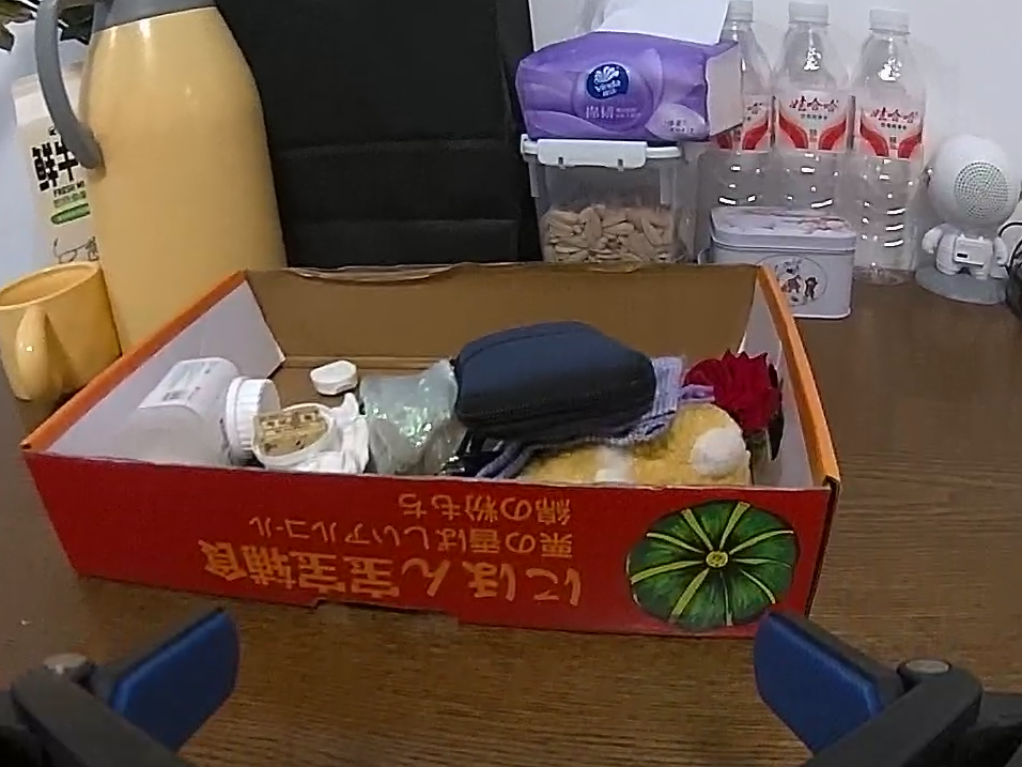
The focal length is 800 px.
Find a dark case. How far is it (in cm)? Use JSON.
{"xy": [553, 381], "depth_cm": 27.8}
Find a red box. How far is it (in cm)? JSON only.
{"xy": [476, 550], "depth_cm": 27.9}
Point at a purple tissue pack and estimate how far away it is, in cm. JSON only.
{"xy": [624, 86], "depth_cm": 48.8}
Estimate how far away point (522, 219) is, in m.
0.584
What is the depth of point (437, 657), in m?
0.290
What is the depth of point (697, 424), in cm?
30.5
